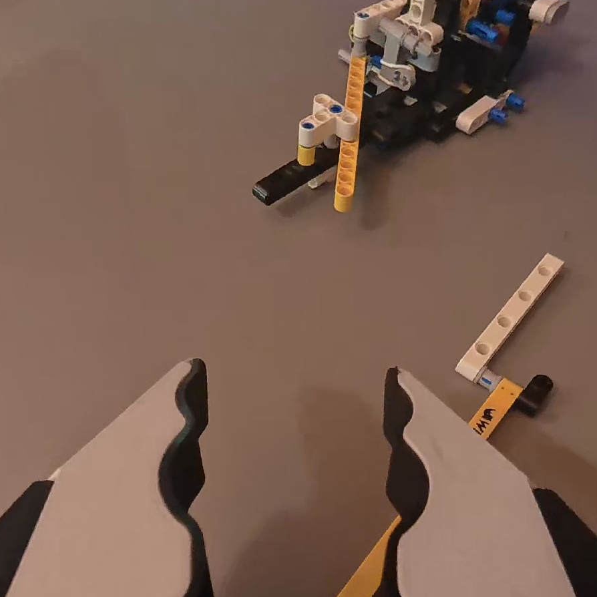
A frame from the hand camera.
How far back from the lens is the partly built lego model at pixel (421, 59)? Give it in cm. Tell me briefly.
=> I'd estimate 27.9 cm.
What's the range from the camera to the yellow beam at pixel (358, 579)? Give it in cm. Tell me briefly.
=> 14.4 cm from the camera.
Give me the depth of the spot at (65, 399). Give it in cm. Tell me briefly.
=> The depth is 19.2 cm.
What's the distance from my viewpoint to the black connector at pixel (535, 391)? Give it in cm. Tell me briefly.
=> Roughly 18.8 cm from the viewpoint.
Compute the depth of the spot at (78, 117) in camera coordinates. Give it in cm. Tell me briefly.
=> Close to 30.1 cm.
